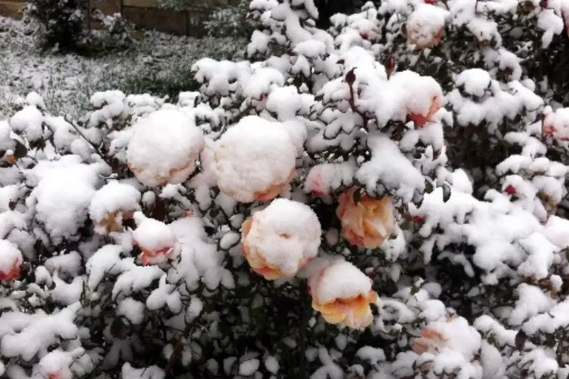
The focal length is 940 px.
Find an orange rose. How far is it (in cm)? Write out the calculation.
Location: (281, 239)
Edge pixels: (252, 268), (311, 209)
Size in pixels = √((311 − 252)² + (268 − 209)²) = 83 px
Physical size ≈ 9.0 cm
Depth = focal length × physical size ÷ size in pixels = 940 × 9.0 ÷ 83 = 101.9 cm
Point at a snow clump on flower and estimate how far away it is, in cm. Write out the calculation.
Location: (253, 160)
Edge pixels: (221, 191), (285, 129)
Size in pixels = √((285 − 221)² + (191 − 129)²) = 89 px
Physical size ≈ 9.6 cm
Depth = focal length × physical size ÷ size in pixels = 940 × 9.6 ÷ 89 = 101.4 cm
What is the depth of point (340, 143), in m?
1.054
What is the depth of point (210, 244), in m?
1.122
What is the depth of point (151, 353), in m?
1.224
